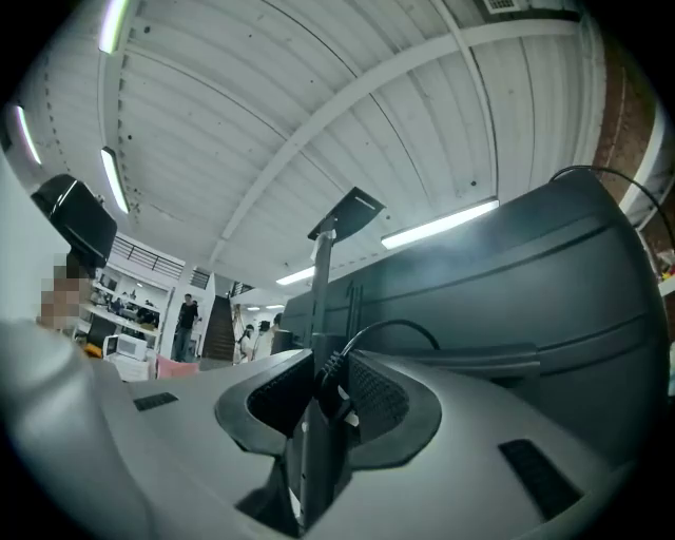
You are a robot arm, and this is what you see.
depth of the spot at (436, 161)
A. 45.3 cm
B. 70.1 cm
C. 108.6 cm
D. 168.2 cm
C. 108.6 cm
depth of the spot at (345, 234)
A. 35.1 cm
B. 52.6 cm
B. 52.6 cm
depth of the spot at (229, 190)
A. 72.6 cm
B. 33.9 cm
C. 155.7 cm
C. 155.7 cm
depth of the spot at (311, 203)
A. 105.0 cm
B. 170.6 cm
B. 170.6 cm
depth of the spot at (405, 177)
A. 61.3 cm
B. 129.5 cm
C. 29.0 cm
B. 129.5 cm
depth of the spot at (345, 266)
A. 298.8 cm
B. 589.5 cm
A. 298.8 cm
